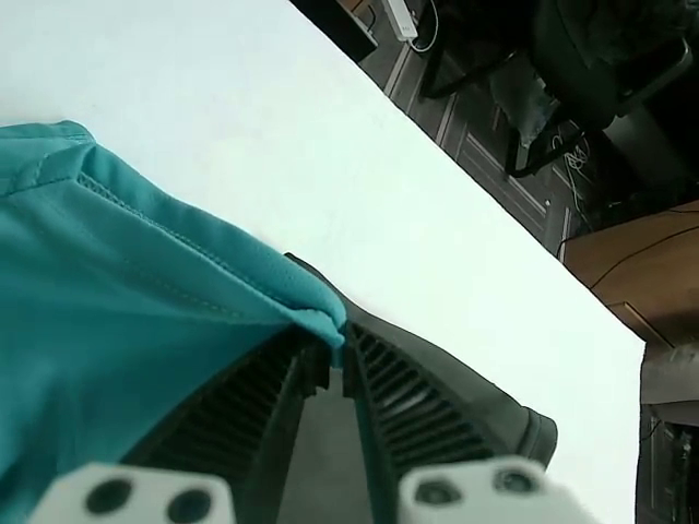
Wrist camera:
Relative to the camera, is pixel (603, 195) farther off than pixel (497, 350)? Answer: yes
For this image, determine the depth of pixel (638, 314). Answer: Depth: 1.57 meters.
Tell me how far into the scene pixel (412, 102) sits, measured from the camera. Answer: I'd estimate 1.54 meters.
What is the depth value of pixel (474, 138)? Answer: 1.69 meters or so.
